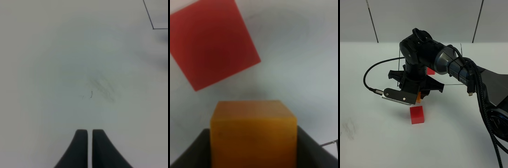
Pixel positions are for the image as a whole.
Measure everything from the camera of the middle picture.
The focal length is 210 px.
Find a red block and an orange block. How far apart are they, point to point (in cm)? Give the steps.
Red block: at (205, 47), depth: about 10.7 cm
Orange block: at (253, 131), depth: about 10.1 cm
Offset across the image: about 4.8 cm
Depth offset = 10.7 - 10.1 = 0.6 cm
Straight-line distance = sqrt(offset across the image^2 + depth offset^2) = sqrt(4.8^2 + 0.6^2) = 4.8 cm
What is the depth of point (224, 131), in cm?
10.0
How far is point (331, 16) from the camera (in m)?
0.15
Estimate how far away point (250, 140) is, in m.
0.10
